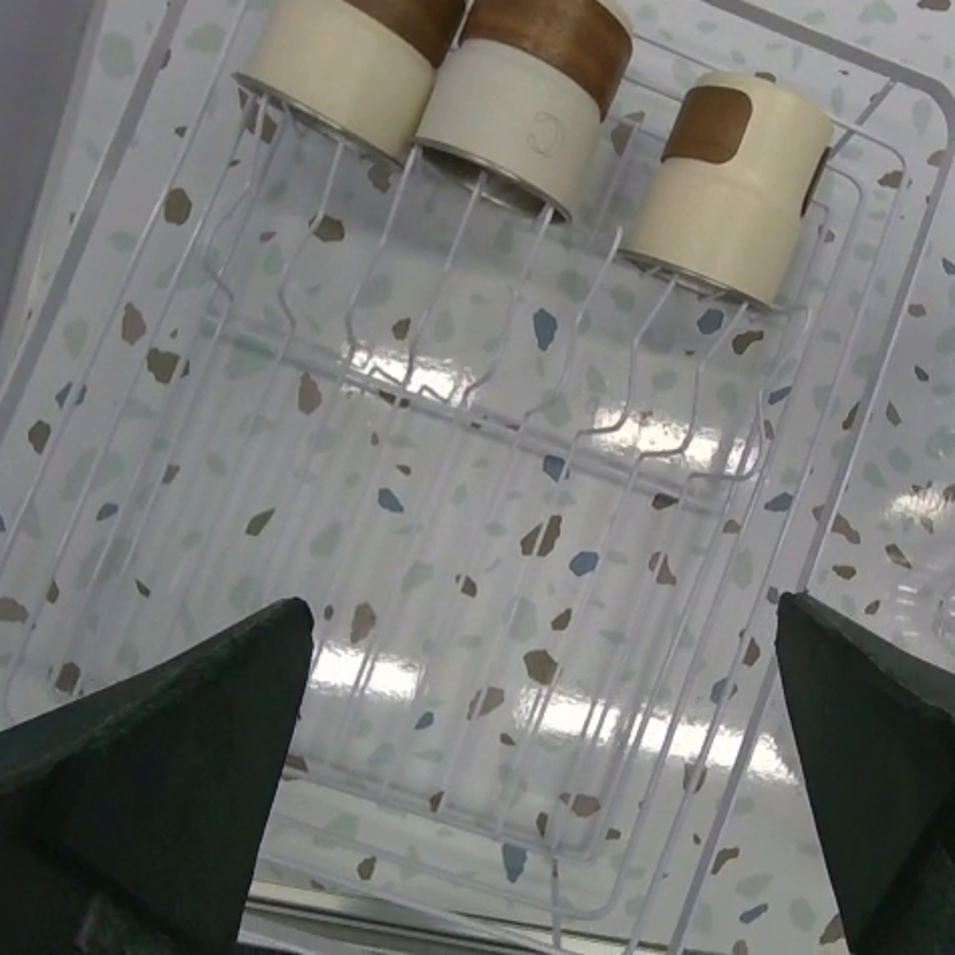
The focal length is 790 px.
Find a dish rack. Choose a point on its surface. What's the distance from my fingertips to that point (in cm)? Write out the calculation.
Where the fingertips would meet: at (545, 607), depth ≈ 14.8 cm
Dish rack: at (538, 470), depth ≈ 40.9 cm
Ahead = object depth − fingertip depth = 40.9 − 14.8 = 26.1 cm
Right of the fingertips ≈ -1.8 cm
Down from the fingertips ≈ -2.8 cm
Distance = √(ahead² + right² + down²) = √(26.1² + (-1.8)² + (-2.8)²) = 26.3 cm
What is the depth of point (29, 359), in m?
0.383
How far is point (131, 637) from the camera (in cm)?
38.6
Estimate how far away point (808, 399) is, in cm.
42.4
